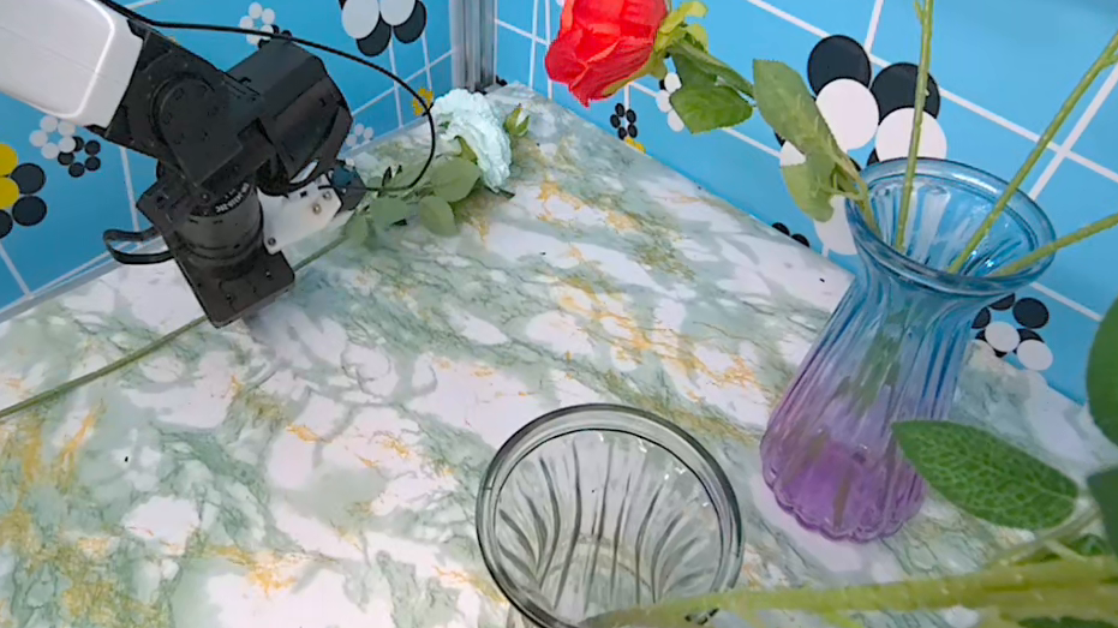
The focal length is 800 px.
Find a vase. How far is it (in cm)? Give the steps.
Position in the image: (878, 378)
Edge pixels: (796, 517), (980, 171)
Size in pixels = sqrt((980 - 796)**2 + (517 - 171)**2) = 392 px
Real size ~ 22.2 cm
Depth = focal length * real size / size in pixels = 800 * 22.2 / 392 = 45.3 cm
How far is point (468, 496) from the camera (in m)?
0.561
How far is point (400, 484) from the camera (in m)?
0.566
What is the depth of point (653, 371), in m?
0.653
